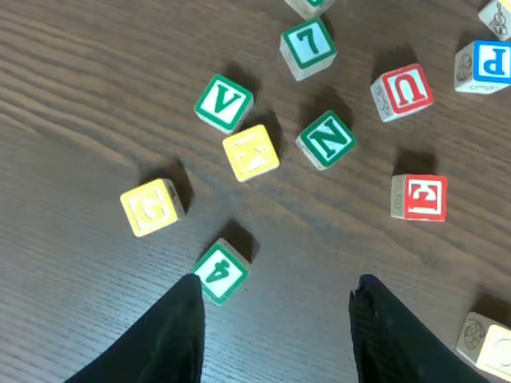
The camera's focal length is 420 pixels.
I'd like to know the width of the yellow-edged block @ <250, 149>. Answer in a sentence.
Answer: It measures about 0.031 metres.
